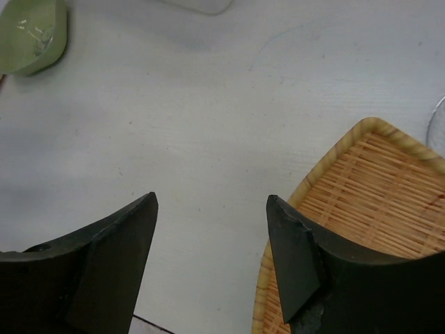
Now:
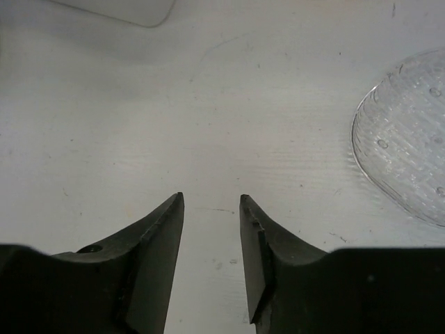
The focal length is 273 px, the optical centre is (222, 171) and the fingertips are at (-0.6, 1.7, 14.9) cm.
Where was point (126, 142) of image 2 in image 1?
[181, 128]
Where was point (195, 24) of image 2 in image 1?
[258, 12]
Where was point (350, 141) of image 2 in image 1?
[424, 143]
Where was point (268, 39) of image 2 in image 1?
[336, 28]
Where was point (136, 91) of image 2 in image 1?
[193, 78]
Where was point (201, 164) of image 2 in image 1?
[253, 155]
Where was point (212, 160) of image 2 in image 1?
[264, 152]
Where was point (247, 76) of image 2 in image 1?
[309, 66]
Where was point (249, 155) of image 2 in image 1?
[304, 150]
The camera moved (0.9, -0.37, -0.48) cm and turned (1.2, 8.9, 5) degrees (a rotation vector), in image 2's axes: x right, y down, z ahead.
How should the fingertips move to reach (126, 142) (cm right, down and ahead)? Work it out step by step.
Same point in image 1: (181, 128)
Lens distortion: small
With the camera's turn undone = (181, 128) rotated by (-1.2, -8.9, -5) degrees = (133, 138)
Disparity in x = 133 - 126 = 7 px, too small to triangulate
Depth by eye: about 31.8 cm
Right of the camera = (x - centre x) * depth / focal length = (126 - 222) * 31.8 / 273 = -11.2 cm
Down from the camera = (y - centre y) * depth / focal length = (142 - 171) * 31.8 / 273 = -3.4 cm
From the fingertips = (right, down, depth) - fingertips = (-11.2, -3.4, 31.8) - (-0.6, 1.7, 14.9) = (-10.6, -5.1, 16.9) cm
If I closed now, would that point be between the fingertips? no
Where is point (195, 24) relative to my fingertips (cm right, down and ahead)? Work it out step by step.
Same point in image 1: (258, 12)
Lens distortion: small
With the camera's turn undone = (258, 12) rotated by (-1.2, -8.9, -5) degrees = (202, 20)
Disparity in x = 202 - 195 = 7 px, too small to triangulate
Depth by eye: about 31.7 cm
Right of the camera = (x - centre x) * depth / focal length = (195 - 222) * 31.7 / 273 = -3.1 cm
Down from the camera = (y - centre y) * depth / focal length = (24 - 171) * 31.7 / 273 = -17.1 cm
From the fingertips = (right, down, depth) - fingertips = (-3.1, -17.1, 31.7) - (-0.6, 1.7, 14.9) = (-2.5, -18.8, 16.8) cm
If I closed now, would that point be between the fingertips? no
